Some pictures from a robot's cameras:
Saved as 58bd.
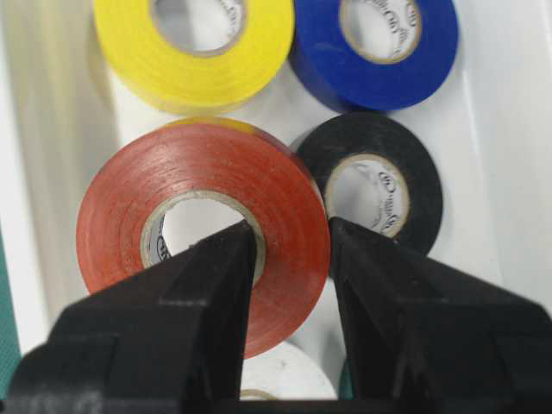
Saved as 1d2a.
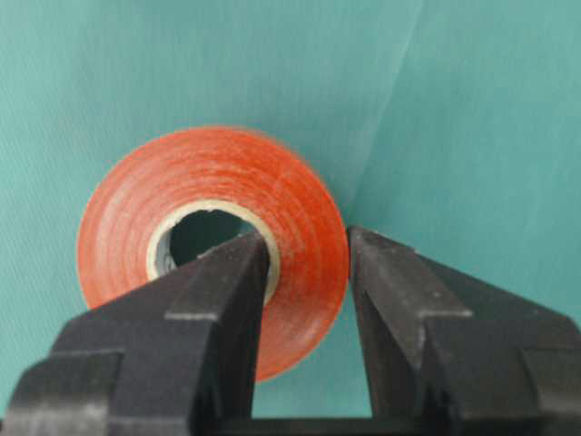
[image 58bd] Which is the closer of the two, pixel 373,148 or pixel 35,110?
Pixel 35,110
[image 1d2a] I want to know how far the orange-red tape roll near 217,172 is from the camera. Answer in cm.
15.1 cm
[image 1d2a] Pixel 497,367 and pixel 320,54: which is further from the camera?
Pixel 320,54
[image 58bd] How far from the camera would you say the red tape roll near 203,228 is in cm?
22.9 cm
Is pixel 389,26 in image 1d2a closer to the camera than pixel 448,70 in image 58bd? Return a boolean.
True
